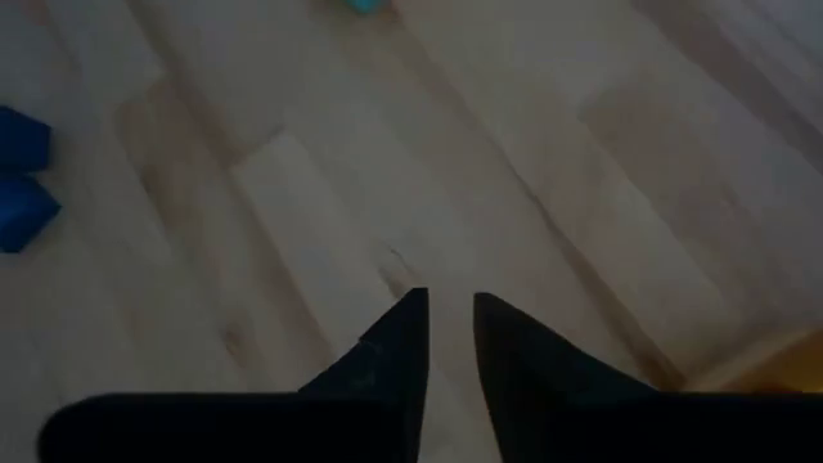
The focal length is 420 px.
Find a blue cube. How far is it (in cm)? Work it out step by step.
Position in the image: (30, 207)
Edges: (30, 178), (30, 241)
Size in pixels = 241 - 178 = 63 px
Real size ~ 3.8 cm
Distance from the camera = focal length * real size / size in pixels = 420 * 3.8 / 63 = 25.3 cm
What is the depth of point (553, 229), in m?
0.220
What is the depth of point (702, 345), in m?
0.203
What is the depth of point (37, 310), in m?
0.244
